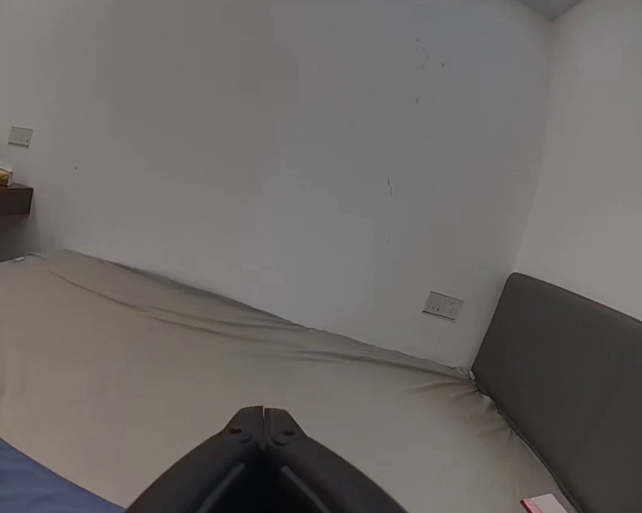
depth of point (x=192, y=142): 1.3 m.
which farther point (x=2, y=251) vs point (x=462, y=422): Point (x=2, y=251).
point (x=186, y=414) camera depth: 0.6 m.
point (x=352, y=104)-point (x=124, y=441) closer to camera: Point (x=124, y=441).
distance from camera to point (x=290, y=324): 1.3 m.
